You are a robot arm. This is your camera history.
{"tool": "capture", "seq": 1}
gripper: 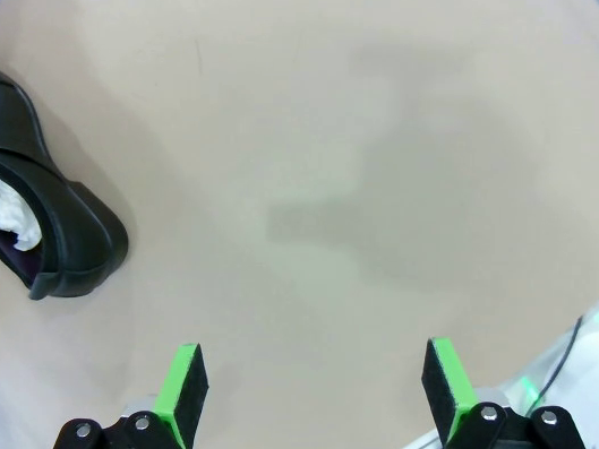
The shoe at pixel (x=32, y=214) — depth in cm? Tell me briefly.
Depth: 25.6 centimetres.
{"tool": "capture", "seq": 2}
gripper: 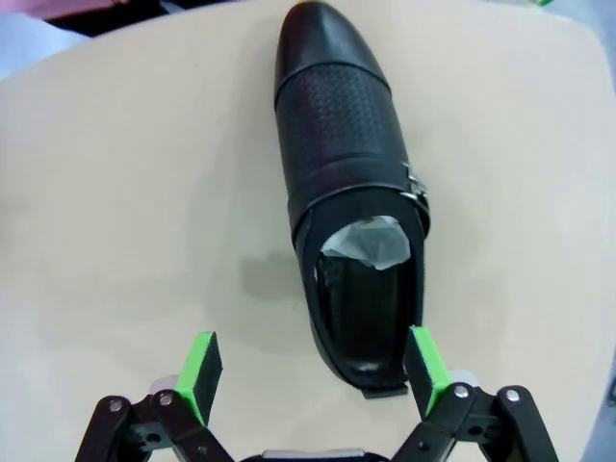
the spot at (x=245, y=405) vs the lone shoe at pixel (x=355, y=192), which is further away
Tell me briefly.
The spot at (x=245, y=405) is the farther one.
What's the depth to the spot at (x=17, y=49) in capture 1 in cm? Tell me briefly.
The depth is 29.9 centimetres.
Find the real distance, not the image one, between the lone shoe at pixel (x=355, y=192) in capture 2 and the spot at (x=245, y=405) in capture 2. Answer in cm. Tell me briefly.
Close to 21.6 centimetres.
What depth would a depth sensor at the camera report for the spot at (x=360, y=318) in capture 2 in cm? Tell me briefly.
18.6 centimetres.
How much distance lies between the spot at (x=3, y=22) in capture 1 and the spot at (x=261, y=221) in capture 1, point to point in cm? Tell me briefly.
About 33.1 centimetres, straight-line.
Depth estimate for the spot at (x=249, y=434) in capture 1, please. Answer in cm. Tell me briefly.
That's 34.5 centimetres.
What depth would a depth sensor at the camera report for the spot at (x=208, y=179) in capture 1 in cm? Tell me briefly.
30.4 centimetres from the camera.
